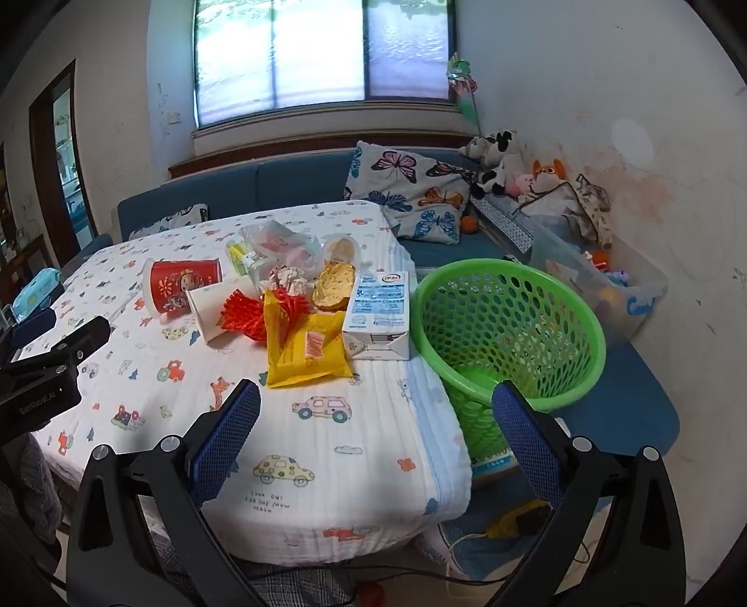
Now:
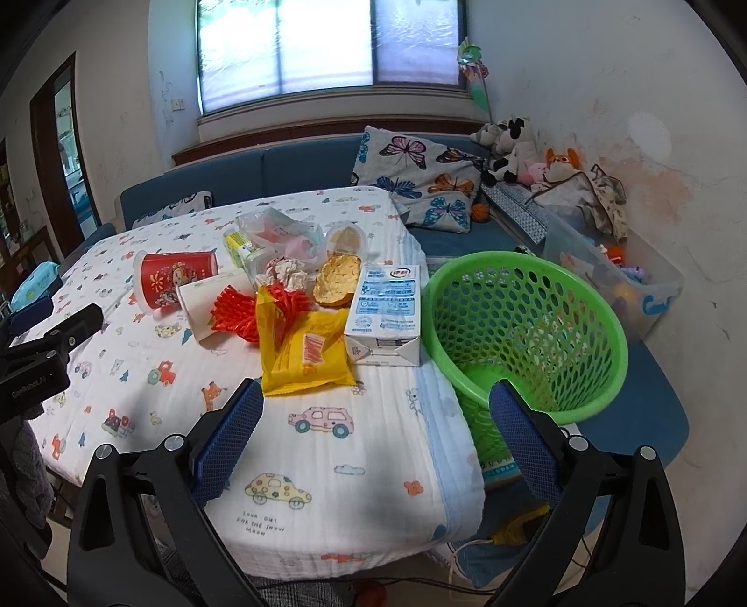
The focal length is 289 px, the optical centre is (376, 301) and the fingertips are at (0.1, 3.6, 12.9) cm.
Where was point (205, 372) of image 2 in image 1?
[212, 369]
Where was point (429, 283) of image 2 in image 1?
[417, 287]
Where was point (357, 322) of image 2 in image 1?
[353, 320]
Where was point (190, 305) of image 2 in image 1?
[200, 307]
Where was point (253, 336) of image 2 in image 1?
[259, 335]
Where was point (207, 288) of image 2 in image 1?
[216, 292]
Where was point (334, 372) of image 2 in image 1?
[333, 365]
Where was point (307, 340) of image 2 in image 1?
[309, 337]
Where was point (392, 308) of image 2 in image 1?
[384, 308]
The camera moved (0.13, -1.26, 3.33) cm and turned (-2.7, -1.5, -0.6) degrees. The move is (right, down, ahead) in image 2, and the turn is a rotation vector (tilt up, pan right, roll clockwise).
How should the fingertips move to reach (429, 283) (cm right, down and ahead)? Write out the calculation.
Match in image 1: (417, 287)
Lens distortion: small
Without the rotation = (417, 287) rotated by (2.7, 1.5, 0.6) degrees = (425, 274)
Disparity in y = 274 - 283 = -9 px, too small to triangulate
Depth ≈ 34.1 cm
Right of the camera = (x - centre x) · depth / focal length = (429 - 376) · 34.1 / 289 = 6.3 cm
Down from the camera = (y - centre y) · depth / focal length = (283 - 301) · 34.1 / 289 = -2.1 cm
From the fingertips = (right, down, depth) - fingertips = (6.3, -2.1, 34.1) - (0.1, 3.6, 12.9) = (6.2, -5.7, 21.2) cm
Is that point where the fingertips would close? no
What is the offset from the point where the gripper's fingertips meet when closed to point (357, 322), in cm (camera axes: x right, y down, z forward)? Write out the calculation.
Match in image 1: (353, 320)
Lens distortion: small
Without the rotation = (353, 320) rotated by (2.7, 1.5, 0.6) degrees = (361, 306)
Disparity in y = 306 - 322 = -16 px
Pixels from centre = 306 - 301 = 5 px
Depth = (focal length · move down - pixels from centre · move ahead) / disparity = (289 · (-1.26) - 5 · 3.33) / (-16) = (-364.14 - 16.65) / (-16) = -380.79 / (-16) = 23.8 cm
Right of the camera = (x - centre x) · depth / focal length = (357 - 376) · 23.8 / 289 = -1.6 cm
Down from the camera = (y - centre y) · depth / focal length = (322 - 301) · 23.8 / 289 = 1.7 cm
From the fingertips = (right, down, depth) - fingertips = (-1.6, 1.7, 23.8) - (0.1, 3.6, 12.9) = (-1.7, -1.9, 10.9) cm
Is that point where the fingertips would close? no
